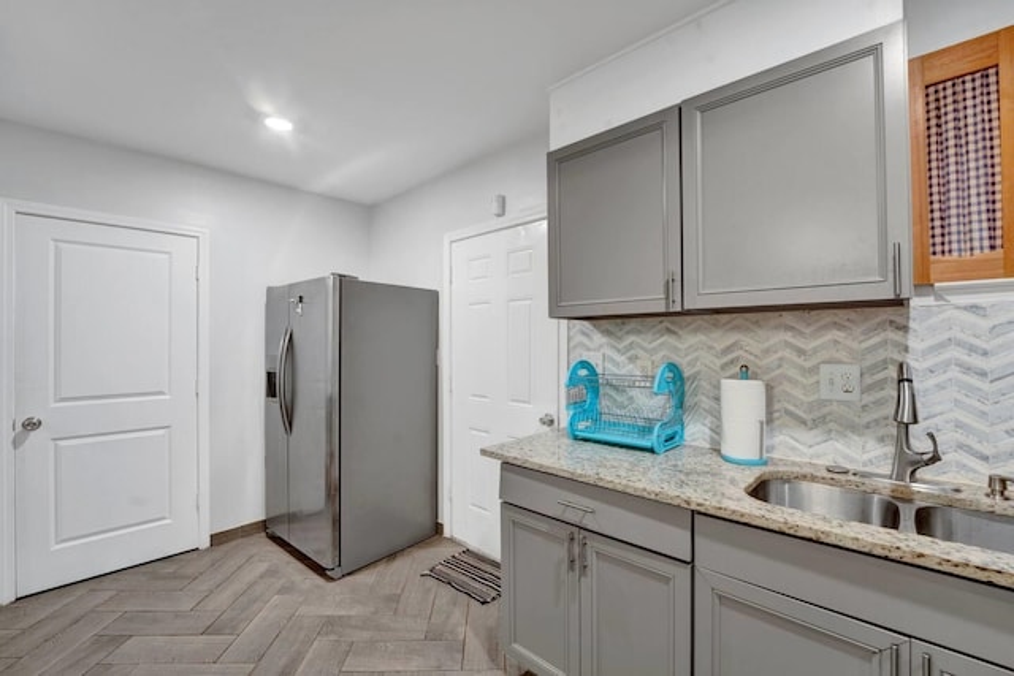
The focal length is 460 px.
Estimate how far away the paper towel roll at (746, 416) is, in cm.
161.0
